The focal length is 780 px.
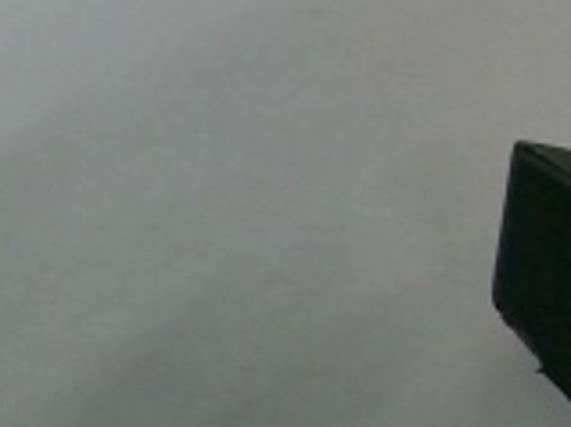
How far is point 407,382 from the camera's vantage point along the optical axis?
127mm

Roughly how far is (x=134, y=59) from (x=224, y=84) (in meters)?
0.020

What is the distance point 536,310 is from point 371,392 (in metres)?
0.036

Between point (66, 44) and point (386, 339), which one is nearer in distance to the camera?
point (386, 339)

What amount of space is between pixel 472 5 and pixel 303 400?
83 mm

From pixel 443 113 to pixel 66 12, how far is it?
8.0 cm

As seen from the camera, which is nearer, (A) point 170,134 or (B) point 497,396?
(B) point 497,396

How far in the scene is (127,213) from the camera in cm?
14.1

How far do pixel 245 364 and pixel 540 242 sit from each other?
5.3cm

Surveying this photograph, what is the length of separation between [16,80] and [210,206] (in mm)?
51

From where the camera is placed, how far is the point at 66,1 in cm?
16.2

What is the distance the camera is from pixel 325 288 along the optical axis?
0.439ft

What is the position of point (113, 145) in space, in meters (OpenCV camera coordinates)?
(-0.033, -0.013, 0.146)

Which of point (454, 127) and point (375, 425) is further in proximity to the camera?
point (454, 127)

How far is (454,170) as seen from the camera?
0.465 ft

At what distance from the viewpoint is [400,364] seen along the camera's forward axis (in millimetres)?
128

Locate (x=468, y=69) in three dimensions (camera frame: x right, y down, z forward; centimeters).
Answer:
(3.3, -2.7, 15.0)

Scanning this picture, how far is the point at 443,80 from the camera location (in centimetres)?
15.0

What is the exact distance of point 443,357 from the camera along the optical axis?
12.9 centimetres

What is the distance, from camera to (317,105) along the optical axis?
0.487 feet

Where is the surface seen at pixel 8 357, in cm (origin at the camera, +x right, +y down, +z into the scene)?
(-4.7, 2.5, 13.0)
